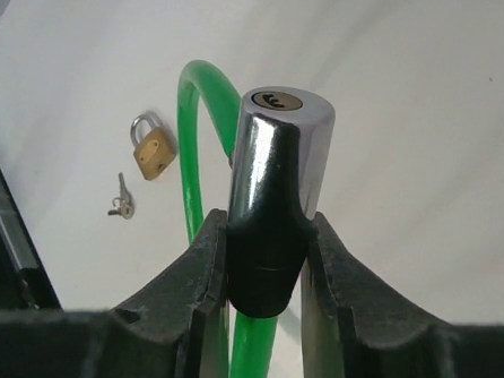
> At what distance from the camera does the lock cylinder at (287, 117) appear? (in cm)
In this image, the depth of the lock cylinder at (287, 117) is roughly 10.1 centimetres.
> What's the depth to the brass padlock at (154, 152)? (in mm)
The depth of the brass padlock at (154, 152) is 420 millimetres.
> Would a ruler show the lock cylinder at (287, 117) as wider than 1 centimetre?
yes
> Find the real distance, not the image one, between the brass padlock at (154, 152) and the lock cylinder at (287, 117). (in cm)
The brass padlock at (154, 152) and the lock cylinder at (287, 117) sit about 33.6 centimetres from each other.
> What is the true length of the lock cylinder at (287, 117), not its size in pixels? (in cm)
The real-world length of the lock cylinder at (287, 117) comes to approximately 5.9 centimetres.
